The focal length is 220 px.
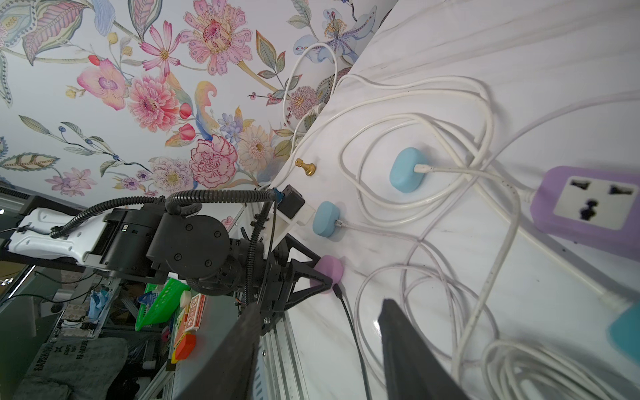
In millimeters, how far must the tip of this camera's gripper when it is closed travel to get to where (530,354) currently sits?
201

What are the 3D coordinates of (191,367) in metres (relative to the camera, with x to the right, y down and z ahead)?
(-0.325, 0.440, 0.599)

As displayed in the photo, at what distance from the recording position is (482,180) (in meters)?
0.25

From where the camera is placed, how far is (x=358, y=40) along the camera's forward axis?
2.068 feet

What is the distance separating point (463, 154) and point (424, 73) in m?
0.18

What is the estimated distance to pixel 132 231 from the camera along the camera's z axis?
0.742 feet

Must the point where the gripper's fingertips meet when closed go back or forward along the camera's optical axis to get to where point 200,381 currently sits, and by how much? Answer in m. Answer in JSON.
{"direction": "back", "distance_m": 0.036}

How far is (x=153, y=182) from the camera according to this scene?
639 millimetres

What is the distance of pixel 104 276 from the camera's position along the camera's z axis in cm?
22.9

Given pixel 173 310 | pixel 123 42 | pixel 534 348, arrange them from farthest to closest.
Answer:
pixel 173 310 > pixel 123 42 > pixel 534 348

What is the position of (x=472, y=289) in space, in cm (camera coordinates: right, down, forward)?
(16.0, 9.2, 22.4)

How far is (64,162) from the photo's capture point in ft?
1.77

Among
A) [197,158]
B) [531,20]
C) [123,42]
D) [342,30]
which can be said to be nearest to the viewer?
[531,20]

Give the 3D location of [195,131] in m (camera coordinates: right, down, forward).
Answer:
(-0.319, -0.153, 0.611)

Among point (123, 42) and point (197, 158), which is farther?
point (197, 158)

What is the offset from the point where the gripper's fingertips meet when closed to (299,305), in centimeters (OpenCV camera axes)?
(-2.4, 13.6, 29.9)

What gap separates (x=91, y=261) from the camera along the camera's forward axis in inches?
9.34

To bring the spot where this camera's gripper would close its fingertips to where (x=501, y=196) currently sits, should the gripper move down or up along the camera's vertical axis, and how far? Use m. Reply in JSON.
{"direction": "up", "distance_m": 0.046}

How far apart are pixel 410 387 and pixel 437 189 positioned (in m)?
0.27

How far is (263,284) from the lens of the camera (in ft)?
0.82

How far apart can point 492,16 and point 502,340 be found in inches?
15.69

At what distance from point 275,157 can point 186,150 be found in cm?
25.3

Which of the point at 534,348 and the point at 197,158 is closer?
the point at 534,348

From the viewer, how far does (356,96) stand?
20.17 inches

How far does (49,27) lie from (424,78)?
706 millimetres

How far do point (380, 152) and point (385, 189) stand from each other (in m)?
0.07

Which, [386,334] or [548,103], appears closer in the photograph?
[386,334]
